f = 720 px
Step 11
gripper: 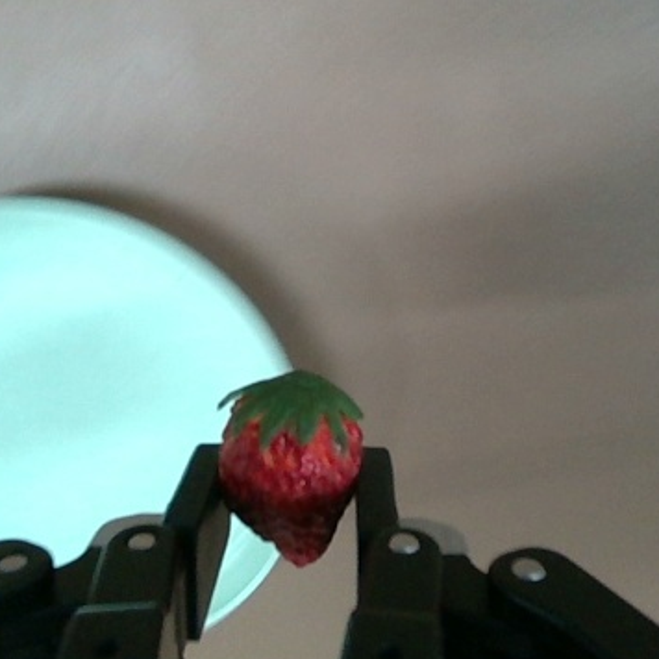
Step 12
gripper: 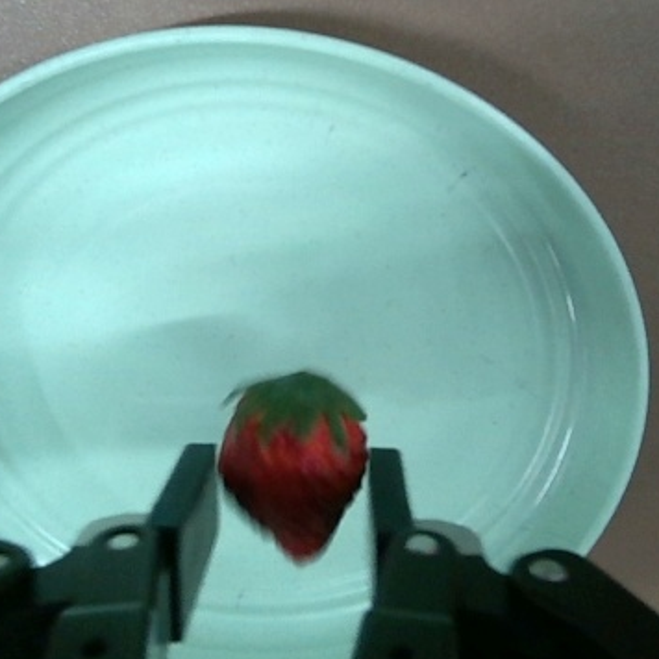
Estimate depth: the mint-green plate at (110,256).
18.5 centimetres.
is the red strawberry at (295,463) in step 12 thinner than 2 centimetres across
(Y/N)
N
